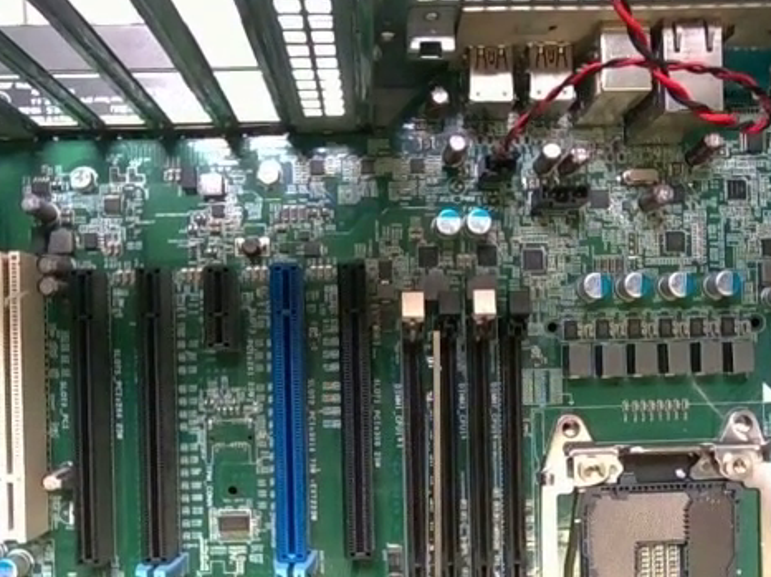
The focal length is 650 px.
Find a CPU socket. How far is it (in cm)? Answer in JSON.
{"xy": [660, 557], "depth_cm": 20.7}
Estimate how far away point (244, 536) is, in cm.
20.5
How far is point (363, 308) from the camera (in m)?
0.201
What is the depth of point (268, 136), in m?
0.207
